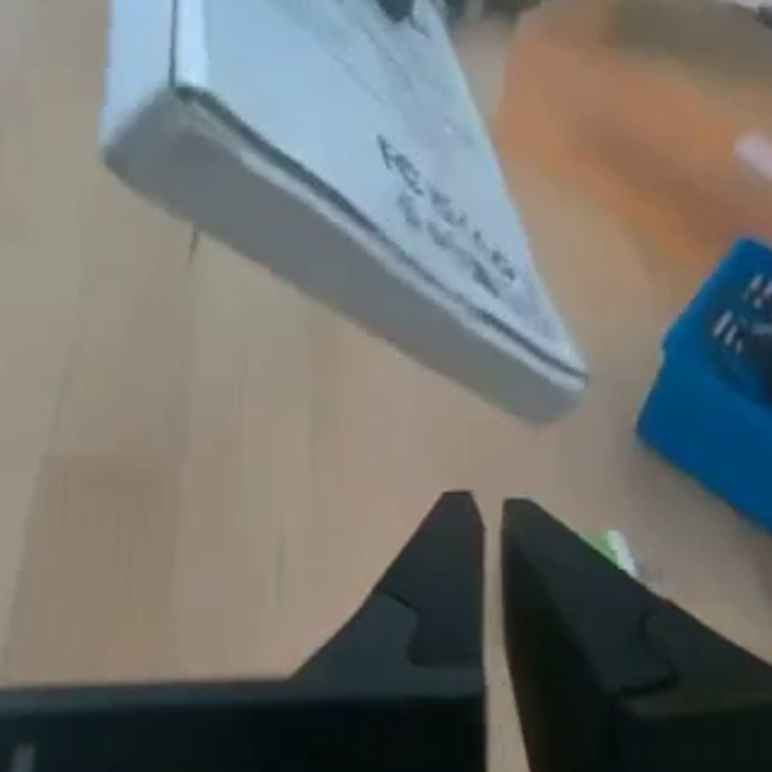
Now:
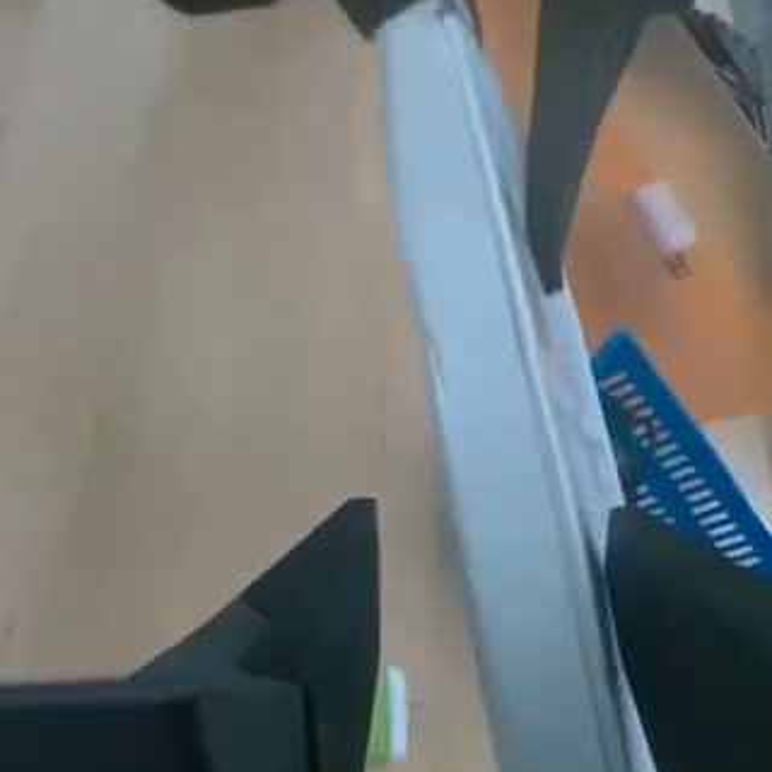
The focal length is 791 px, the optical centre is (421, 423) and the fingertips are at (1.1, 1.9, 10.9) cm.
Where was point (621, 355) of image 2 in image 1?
[751, 260]
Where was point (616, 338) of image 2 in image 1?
[741, 246]
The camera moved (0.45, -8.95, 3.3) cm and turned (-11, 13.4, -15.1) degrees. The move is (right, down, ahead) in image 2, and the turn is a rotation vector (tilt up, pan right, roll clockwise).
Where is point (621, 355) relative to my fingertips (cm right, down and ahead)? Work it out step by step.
In image 1: (751, 260)
Lens distortion: small
With the camera's turn undone = (751, 260) rotated by (11, -13.4, 15.1) degrees = (611, 181)
Shift in y = 181 - 355 = -174 px
Pixels from centre = 181 - 423 = -242 px
Depth = (focal length * move down - pixels from centre * move ahead) / shift = (791 * (-8.95) - (-242) * 3.3) / (-174) = (-7079.45 - (-798.6)) / (-174) = -6280.85 / (-174) = 36.1 cm
Right of the camera = (x - centre x) * depth / focal length = (621 - 421) * 36.1 / 791 = 9.1 cm
Down from the camera = (y - centre y) * depth / focal length = (355 - 423) * 36.1 / 791 = -3.1 cm
Offset = (right, down, depth) - fingertips = (9.1, -3.1, 36.1) - (1.1, 1.9, 10.9) = (8.0, -5.0, 25.2) cm
Between the fingers? no
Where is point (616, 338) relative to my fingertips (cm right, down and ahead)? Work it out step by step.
In image 1: (741, 246)
Lens distortion: small
With the camera's turn undone = (741, 246) rotated by (11, -13.4, 15.1) degrees = (606, 164)
Shift in y = 164 - 338 = -174 px
Pixels from centre = 164 - 423 = -259 px
Depth = (focal length * move down - pixels from centre * move ahead) / shift = (791 * (-8.95) - (-259) * 3.3) / (-174) = (-7079.45 - (-854.7)) / (-174) = -6224.75 / (-174) = 35.8 cm
Right of the camera = (x - centre x) * depth / focal length = (616 - 421) * 35.8 / 791 = 8.8 cm
Down from the camera = (y - centre y) * depth / focal length = (338 - 423) * 35.8 / 791 = -3.8 cm
Offset = (right, down, depth) - fingertips = (8.8, -3.8, 35.8) - (1.1, 1.9, 10.9) = (7.7, -5.7, 24.9) cm
Between the fingers? no
